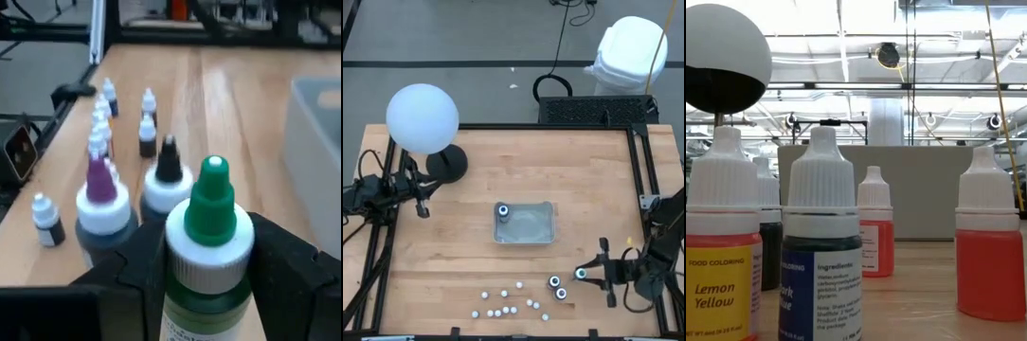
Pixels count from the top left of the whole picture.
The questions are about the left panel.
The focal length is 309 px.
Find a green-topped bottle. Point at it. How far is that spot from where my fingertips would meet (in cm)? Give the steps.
Where the fingertips would meet: pixel (205, 224), depth ≈ 10.9 cm
Green-topped bottle: pixel (207, 241), depth ≈ 8.8 cm
Ahead = object depth - fingertip depth = 8.8 - 10.9 = -2.1 cm
Right of the fingertips ≈ -0.1 cm
Down from the fingertips ≈ 0.1 cm
Distance = √(ahead² + right² + down²) = √((-2.1)² + (-0.1)² + 0.1²) = 2.1 cm
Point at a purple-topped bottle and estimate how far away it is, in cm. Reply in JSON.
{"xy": [101, 194], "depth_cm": 15.2}
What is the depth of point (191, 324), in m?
0.098
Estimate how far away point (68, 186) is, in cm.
30.4
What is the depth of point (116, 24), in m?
0.619
